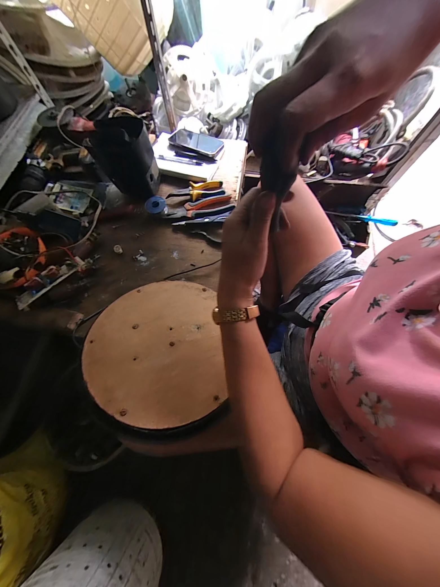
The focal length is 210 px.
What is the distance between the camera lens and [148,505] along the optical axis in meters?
0.578

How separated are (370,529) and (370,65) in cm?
30.2

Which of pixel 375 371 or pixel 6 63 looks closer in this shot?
pixel 375 371

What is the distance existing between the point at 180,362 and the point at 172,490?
56.6 cm

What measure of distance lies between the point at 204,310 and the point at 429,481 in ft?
1.100

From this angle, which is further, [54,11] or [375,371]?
[54,11]

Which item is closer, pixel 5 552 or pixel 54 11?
pixel 5 552

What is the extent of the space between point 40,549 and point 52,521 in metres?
0.052

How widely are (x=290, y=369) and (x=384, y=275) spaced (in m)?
0.233

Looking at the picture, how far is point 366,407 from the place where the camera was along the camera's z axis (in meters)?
0.180

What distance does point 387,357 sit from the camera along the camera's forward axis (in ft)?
0.591

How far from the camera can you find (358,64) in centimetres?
12.6

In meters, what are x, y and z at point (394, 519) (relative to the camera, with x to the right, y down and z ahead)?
(0.114, 0.148, 0.135)

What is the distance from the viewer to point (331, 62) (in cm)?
12.9

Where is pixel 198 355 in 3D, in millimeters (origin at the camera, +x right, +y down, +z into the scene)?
(-36, 103, 346)

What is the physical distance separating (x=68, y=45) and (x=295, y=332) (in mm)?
1142

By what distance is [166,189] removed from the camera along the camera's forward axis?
1.920ft

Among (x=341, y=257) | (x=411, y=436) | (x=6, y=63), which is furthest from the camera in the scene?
(x=6, y=63)

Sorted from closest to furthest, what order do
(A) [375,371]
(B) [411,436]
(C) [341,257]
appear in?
(B) [411,436]
(A) [375,371]
(C) [341,257]

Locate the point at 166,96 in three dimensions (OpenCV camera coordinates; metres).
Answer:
(-0.156, -0.572, 0.600)

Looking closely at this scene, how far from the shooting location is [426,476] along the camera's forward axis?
0.455ft

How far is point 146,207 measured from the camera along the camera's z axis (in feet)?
1.724

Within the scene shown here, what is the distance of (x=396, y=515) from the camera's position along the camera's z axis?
0.136m
